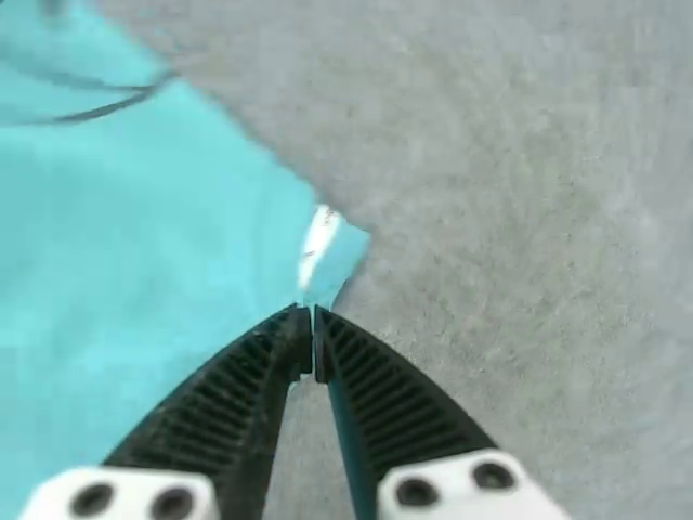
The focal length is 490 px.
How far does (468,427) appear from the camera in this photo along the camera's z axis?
0.087 metres

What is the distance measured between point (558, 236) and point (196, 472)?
237mm

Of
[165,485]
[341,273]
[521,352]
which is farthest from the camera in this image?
[521,352]

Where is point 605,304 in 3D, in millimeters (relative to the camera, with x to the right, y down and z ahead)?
(152, 30, 282)

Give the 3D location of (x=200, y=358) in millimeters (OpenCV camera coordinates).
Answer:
(-59, 45, 209)

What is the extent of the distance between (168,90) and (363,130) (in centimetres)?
8.3

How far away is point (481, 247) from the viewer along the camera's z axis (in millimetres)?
250

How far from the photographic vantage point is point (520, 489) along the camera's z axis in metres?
0.073

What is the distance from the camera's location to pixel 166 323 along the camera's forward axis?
0.203 meters

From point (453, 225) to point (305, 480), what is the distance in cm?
14.1

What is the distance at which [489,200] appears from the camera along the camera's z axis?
248mm

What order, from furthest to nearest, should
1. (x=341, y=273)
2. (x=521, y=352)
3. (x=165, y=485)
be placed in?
(x=521, y=352)
(x=341, y=273)
(x=165, y=485)

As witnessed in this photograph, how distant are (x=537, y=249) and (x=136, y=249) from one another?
19.7 cm

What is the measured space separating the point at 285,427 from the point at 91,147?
0.143 metres

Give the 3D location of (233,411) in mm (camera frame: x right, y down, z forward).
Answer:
(-20, 29, 92)

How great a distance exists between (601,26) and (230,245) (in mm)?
222

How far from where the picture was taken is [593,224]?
10.70 inches

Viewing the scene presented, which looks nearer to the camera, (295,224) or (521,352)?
(295,224)

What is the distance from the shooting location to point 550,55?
250mm

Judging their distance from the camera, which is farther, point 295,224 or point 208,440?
point 295,224

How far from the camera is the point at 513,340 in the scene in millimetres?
264

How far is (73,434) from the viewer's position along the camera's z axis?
0.643 feet

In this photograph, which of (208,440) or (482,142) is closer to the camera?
(208,440)
